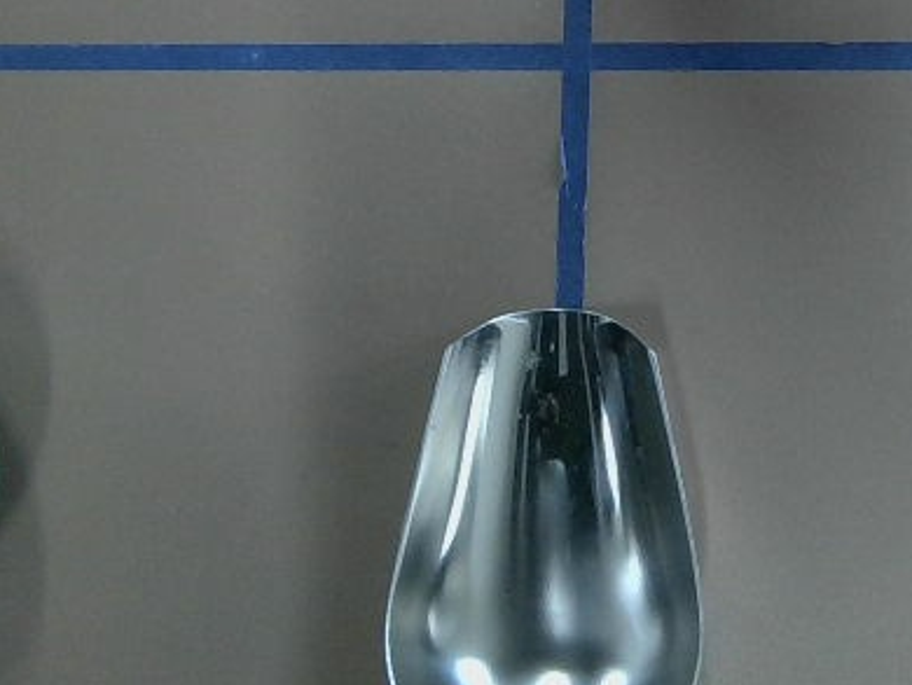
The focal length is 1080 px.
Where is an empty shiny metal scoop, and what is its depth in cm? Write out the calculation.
Position in the image: (543, 564)
Edges: (403, 536), (691, 536)
Size in the image = 691 - 403 = 288 px
Physical size: about 9.2 cm
Distance = focal length * physical size / size in the image = 1080 * 9.2 / 288 = 34.5 cm
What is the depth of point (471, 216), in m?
0.38
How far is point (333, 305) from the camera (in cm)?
38.5
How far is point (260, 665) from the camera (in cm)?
37.7
